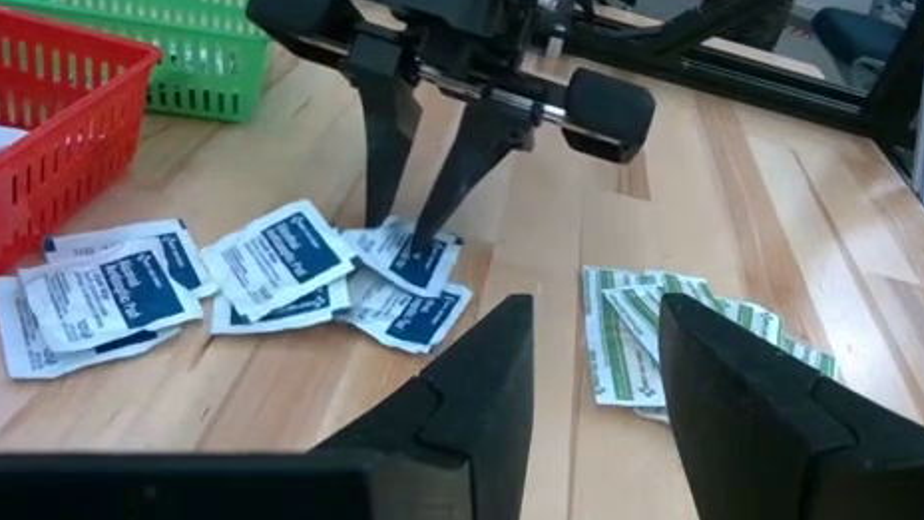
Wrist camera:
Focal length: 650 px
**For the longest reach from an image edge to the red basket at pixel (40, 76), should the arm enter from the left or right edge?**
right

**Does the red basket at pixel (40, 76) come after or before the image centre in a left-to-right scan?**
before

